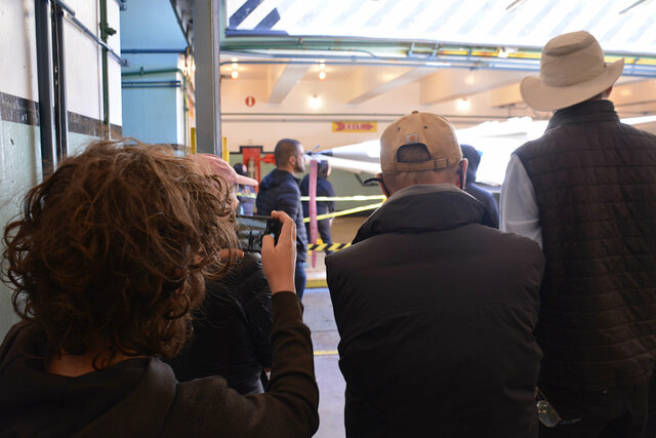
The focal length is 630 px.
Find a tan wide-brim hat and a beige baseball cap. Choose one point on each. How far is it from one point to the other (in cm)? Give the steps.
Tan wide-brim hat: at (570, 73), depth ≈ 175.1 cm
Beige baseball cap: at (421, 135), depth ≈ 161.0 cm
Difference in the image plane ≈ 47.5 cm
Depth difference = 175.1 - 161.0 = 14.1 cm
Straight-line distance = sqrt(difference in the image plane^2 + depth difference^2) = sqrt(47.5^2 + 14.1^2) = 49.5 cm
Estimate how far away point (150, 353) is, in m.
1.21
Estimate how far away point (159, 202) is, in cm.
120.4
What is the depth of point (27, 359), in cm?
120.0
